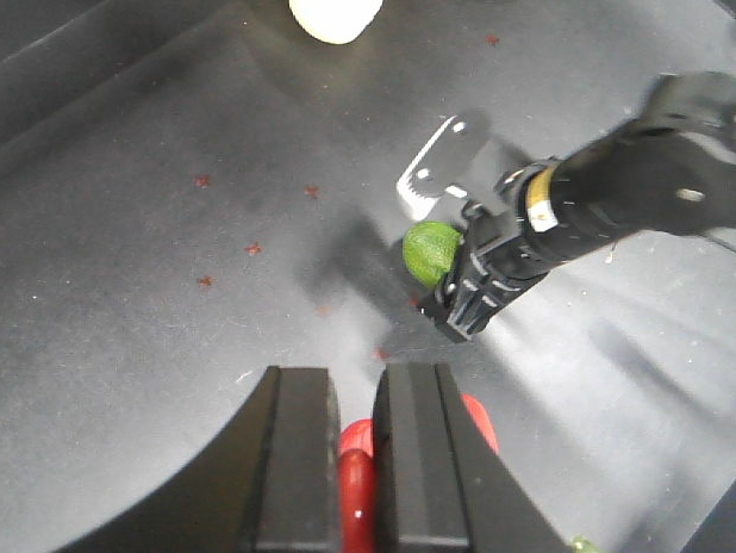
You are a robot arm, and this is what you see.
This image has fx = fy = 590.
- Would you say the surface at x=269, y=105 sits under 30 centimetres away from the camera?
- Nope.
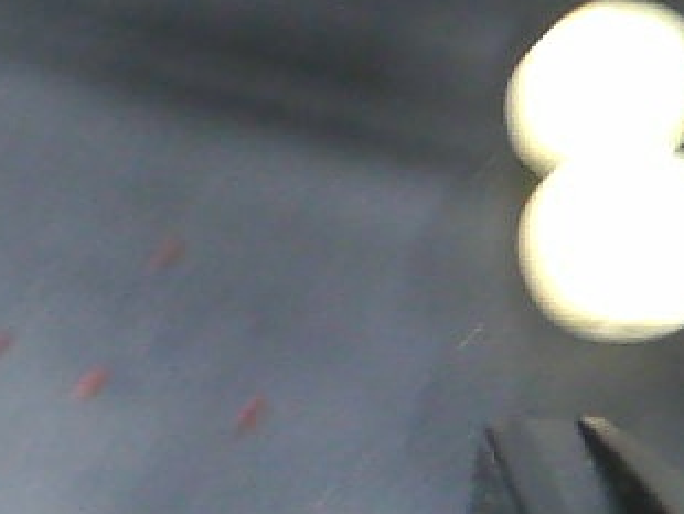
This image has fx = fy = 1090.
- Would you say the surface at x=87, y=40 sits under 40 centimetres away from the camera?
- Nope.
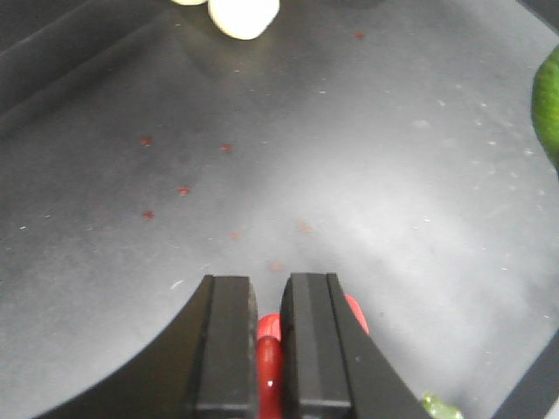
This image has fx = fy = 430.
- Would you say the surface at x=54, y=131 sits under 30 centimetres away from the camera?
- Nope.
